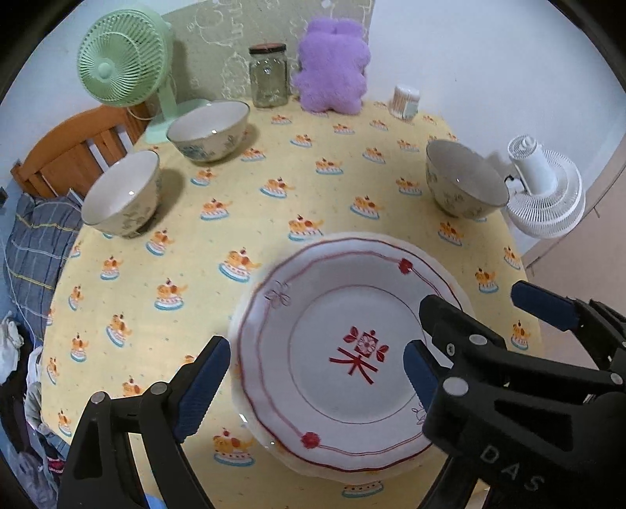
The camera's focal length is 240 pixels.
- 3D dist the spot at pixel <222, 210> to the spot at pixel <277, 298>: 162 millimetres
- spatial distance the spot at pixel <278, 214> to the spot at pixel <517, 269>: 339 millimetres
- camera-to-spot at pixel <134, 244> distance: 246 millimetres
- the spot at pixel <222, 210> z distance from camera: 272 millimetres
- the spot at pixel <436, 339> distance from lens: 90 millimetres
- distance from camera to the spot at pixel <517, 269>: 256 millimetres
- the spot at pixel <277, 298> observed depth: 174 millimetres
